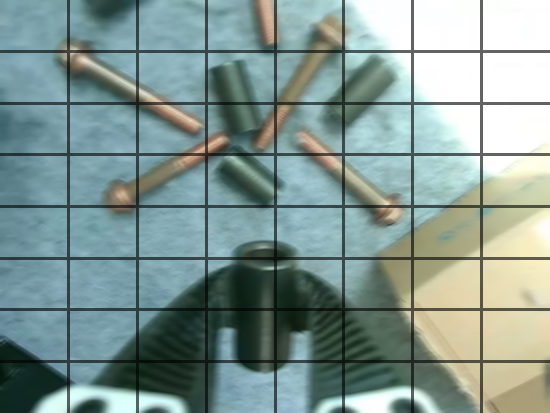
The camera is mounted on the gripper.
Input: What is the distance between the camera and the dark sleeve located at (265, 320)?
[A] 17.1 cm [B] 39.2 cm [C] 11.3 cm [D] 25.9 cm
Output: [C] 11.3 cm
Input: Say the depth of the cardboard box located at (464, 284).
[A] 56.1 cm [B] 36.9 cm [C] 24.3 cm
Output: [C] 24.3 cm
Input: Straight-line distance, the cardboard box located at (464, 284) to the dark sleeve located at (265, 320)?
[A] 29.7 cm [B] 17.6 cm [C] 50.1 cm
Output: [B] 17.6 cm
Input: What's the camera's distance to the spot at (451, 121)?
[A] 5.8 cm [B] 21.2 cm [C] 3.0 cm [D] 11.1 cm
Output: [B] 21.2 cm
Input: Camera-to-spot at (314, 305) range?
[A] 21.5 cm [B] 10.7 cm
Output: [B] 10.7 cm
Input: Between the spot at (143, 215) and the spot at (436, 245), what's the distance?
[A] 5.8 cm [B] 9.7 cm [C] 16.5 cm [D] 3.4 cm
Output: [C] 16.5 cm
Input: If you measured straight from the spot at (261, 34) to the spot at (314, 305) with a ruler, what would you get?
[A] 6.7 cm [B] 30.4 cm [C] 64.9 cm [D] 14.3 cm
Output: [D] 14.3 cm
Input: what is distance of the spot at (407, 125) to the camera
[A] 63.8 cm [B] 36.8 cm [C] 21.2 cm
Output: [C] 21.2 cm
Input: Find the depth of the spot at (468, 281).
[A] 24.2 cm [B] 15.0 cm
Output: [A] 24.2 cm
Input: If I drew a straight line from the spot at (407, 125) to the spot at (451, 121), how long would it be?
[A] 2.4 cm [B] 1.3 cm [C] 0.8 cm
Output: [A] 2.4 cm
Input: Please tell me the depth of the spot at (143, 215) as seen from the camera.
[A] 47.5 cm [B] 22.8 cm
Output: [B] 22.8 cm
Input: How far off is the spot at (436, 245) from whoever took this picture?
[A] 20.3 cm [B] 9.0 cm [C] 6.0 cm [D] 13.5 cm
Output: [A] 20.3 cm
